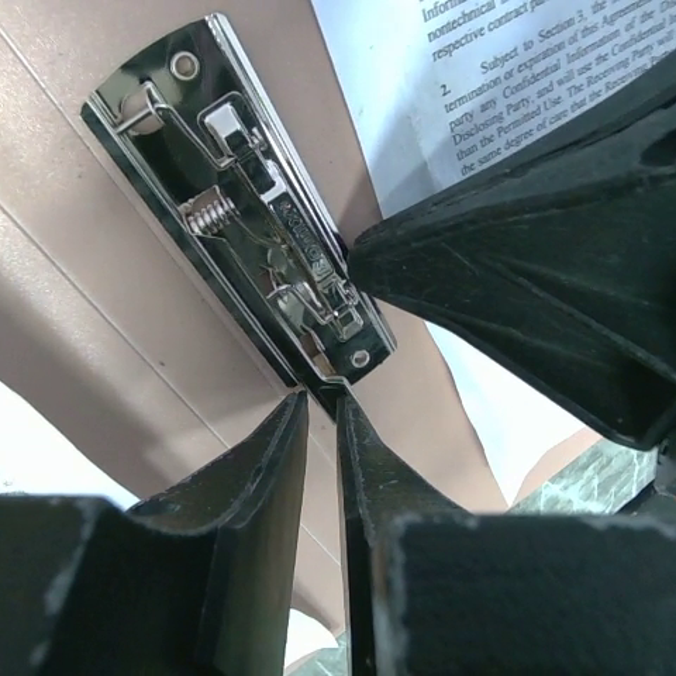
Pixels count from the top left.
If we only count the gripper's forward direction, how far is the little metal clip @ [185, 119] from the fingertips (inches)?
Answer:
Approx. 1.0 in.
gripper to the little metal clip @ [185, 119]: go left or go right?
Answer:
Left, as far as I can tell.
